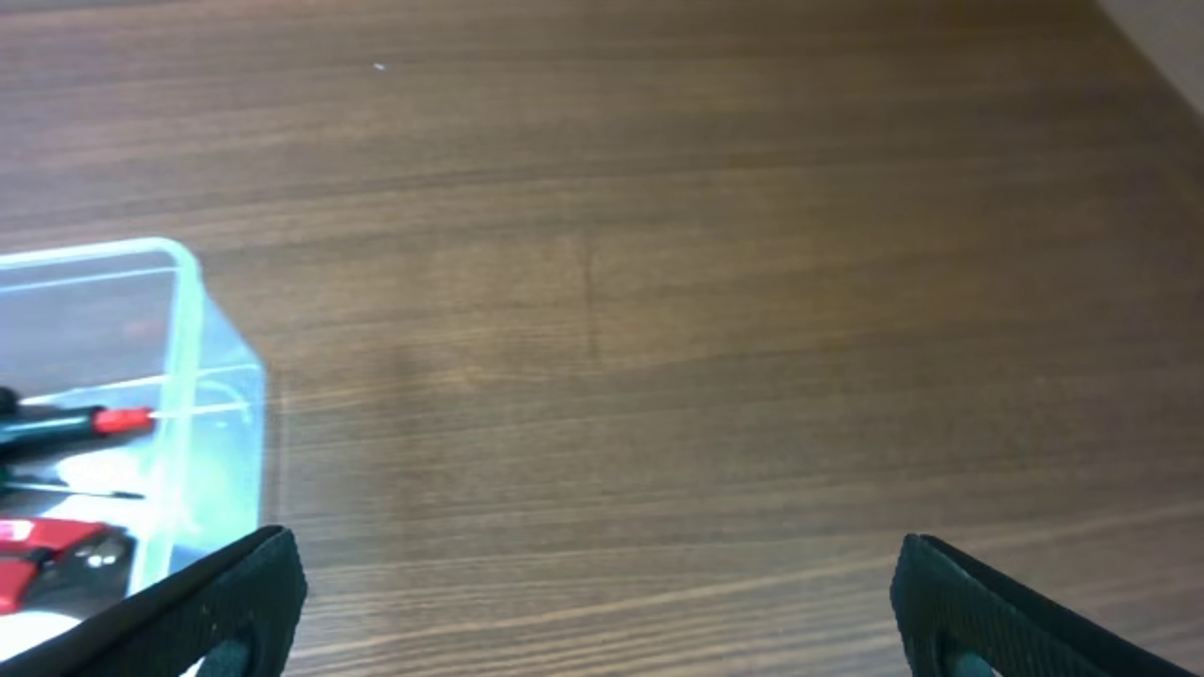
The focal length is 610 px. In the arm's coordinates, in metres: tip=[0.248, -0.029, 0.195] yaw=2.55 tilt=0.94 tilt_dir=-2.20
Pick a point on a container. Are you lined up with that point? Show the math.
Container: pixel (98, 290)
Spot straight below the gripper: (574, 635)
Gap right in the image: about -0.218 m
Gap up in the image: about 0.133 m
Image right, in the arm's axes = (cos(yaw), sin(yaw)) = (cos(2.55), sin(2.55)) = (-0.830, 0.558)
Image up, in the arm's axes = (-sin(yaw), cos(yaw)) = (-0.558, -0.830)
Move = gap right * image right + gap up * image up = -0.218 * (-0.830, 0.558) + 0.133 * (-0.558, -0.830) = (0.107, -0.232) m
Target = tip + move = (0.248, -0.029) + (0.107, -0.232) = (0.355, -0.261) m
Length of the move = sqrt(0.107^2 + (-0.232)^2) = 0.255 m
Lined up (within 0.02 m)? 0.255 >= 0.02, so no
